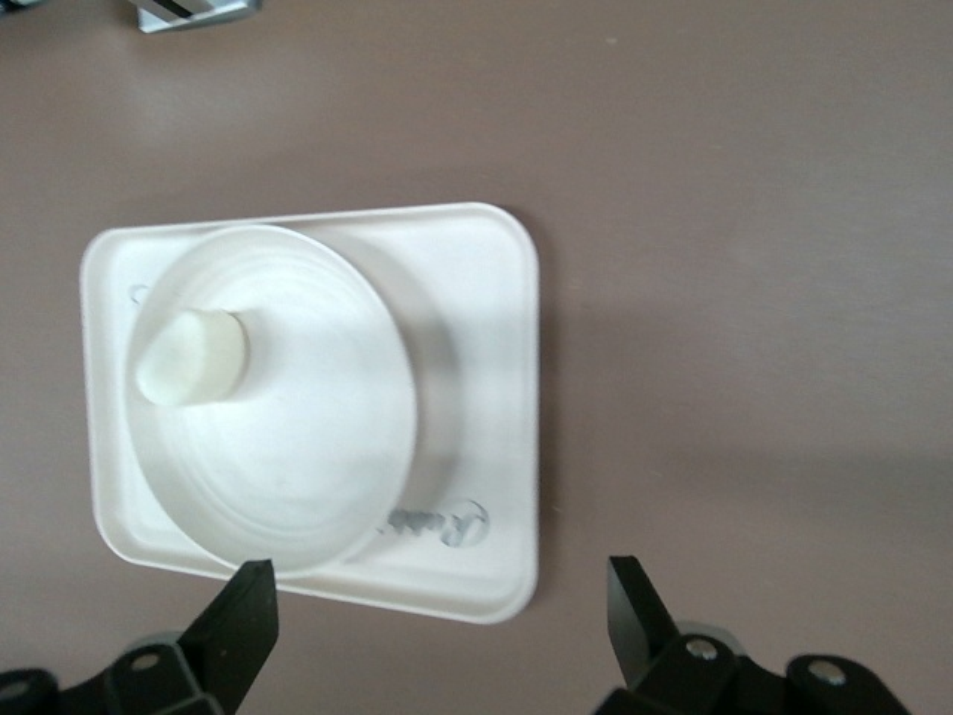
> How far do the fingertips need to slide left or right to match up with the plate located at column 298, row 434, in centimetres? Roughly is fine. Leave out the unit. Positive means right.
-10
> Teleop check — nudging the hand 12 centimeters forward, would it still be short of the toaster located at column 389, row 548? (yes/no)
Not in frame
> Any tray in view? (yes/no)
Yes
